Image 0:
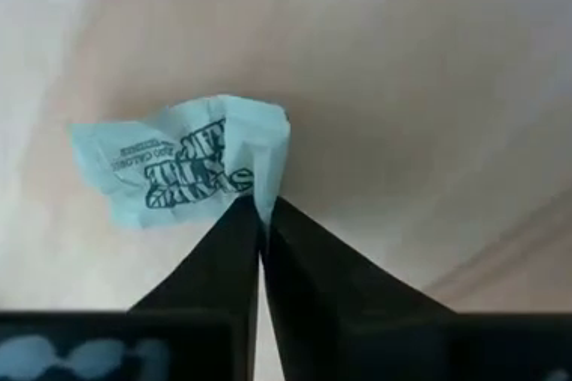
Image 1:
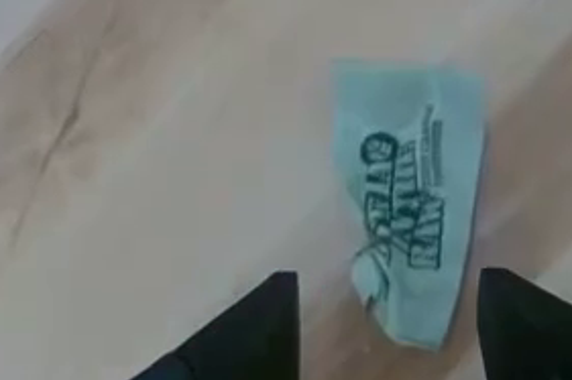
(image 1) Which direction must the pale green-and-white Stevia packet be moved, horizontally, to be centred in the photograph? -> left
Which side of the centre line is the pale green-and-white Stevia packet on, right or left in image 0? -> left
